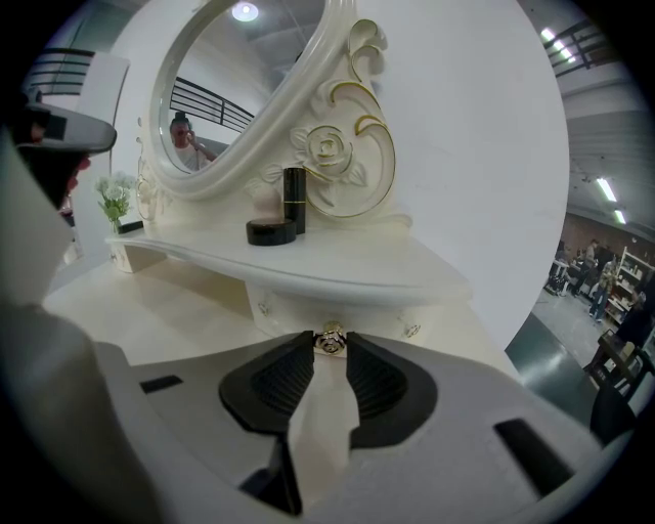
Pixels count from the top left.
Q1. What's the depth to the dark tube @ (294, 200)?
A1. 0.165 m

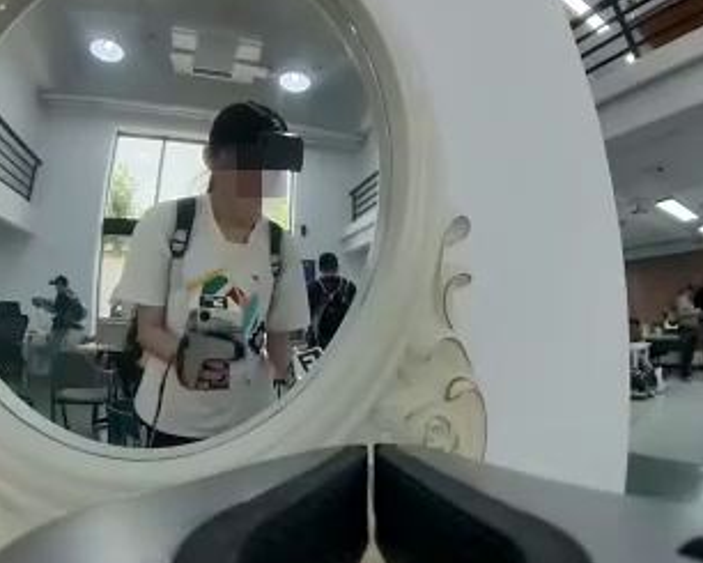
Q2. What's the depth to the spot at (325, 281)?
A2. 0.324 m

